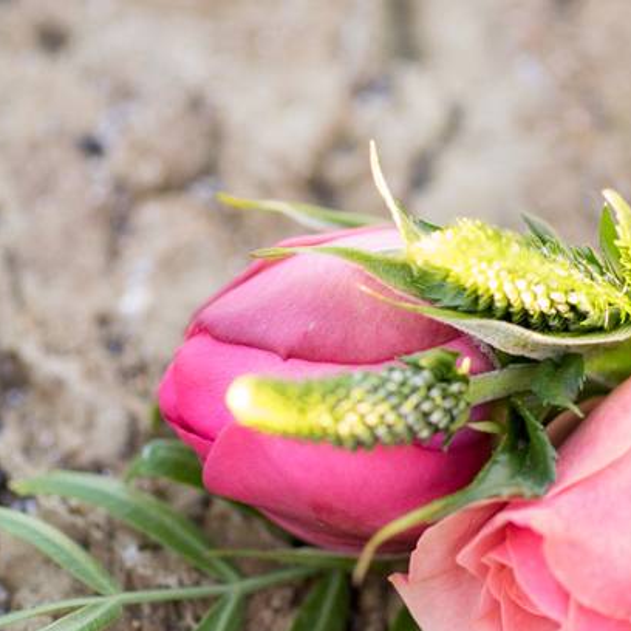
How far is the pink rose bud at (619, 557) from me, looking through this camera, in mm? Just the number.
202
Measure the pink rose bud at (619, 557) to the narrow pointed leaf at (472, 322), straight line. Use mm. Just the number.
31
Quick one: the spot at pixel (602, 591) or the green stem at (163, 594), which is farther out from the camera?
green stem at (163, 594)
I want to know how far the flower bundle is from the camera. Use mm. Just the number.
208
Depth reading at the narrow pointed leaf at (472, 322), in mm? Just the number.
207
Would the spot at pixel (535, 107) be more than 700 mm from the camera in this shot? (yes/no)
No.
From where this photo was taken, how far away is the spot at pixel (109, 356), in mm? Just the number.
281
